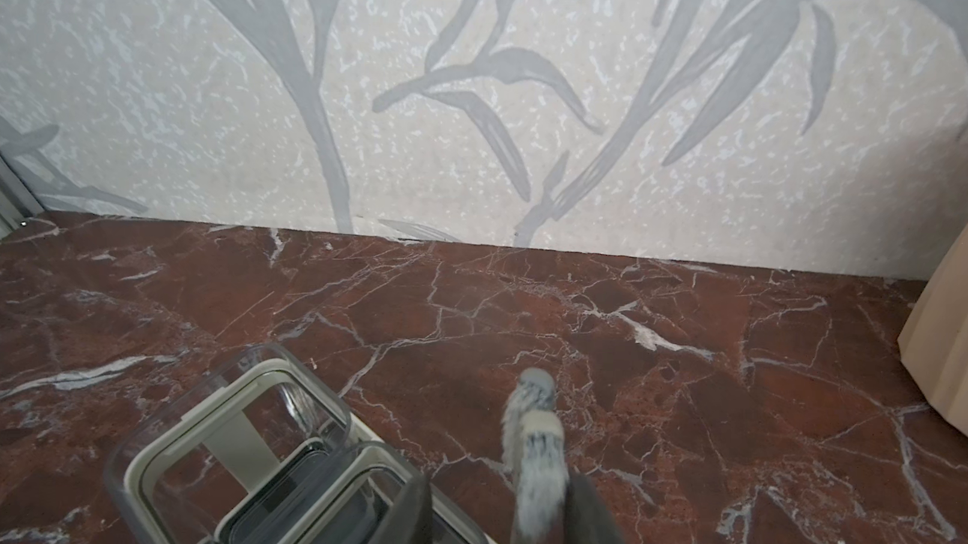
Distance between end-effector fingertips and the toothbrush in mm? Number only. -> 21
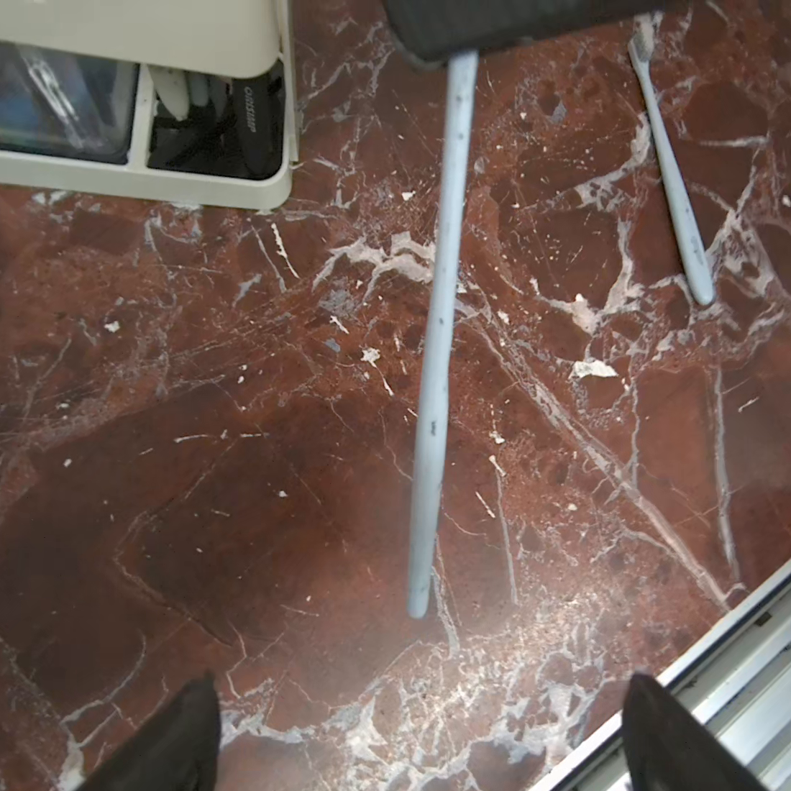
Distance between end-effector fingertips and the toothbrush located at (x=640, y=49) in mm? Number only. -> 405
